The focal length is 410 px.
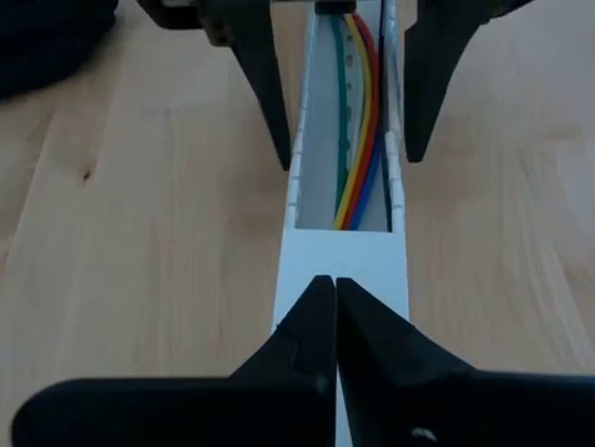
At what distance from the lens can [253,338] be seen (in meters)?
0.203

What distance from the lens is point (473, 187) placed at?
0.235 m

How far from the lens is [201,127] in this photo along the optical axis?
0.907 feet

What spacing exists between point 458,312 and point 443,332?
13 millimetres

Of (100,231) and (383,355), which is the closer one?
(383,355)

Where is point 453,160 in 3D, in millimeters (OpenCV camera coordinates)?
(93, -38, 246)

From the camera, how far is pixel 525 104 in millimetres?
262

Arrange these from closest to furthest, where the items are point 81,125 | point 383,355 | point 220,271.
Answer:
point 383,355 < point 220,271 < point 81,125

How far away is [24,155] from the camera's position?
0.909ft

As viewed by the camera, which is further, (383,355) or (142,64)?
(142,64)

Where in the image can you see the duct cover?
(343, 266)

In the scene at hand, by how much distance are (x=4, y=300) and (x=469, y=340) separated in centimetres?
24.9

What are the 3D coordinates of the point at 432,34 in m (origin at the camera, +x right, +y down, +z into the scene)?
(0.064, -0.089, 0.193)

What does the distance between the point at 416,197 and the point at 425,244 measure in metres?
0.030

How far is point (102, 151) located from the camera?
273 millimetres

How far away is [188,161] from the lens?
0.263m

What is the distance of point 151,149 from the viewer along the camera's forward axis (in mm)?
270

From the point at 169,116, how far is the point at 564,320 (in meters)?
0.264
